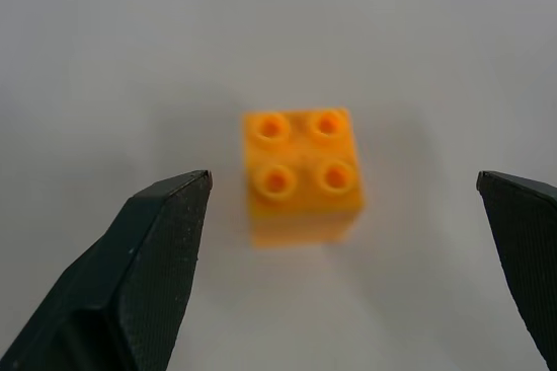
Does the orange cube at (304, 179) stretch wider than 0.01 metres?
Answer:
yes
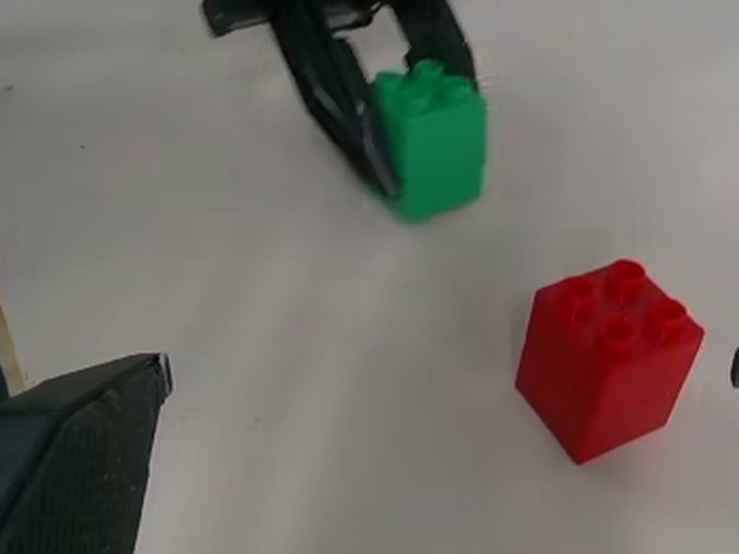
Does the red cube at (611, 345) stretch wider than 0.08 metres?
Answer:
no
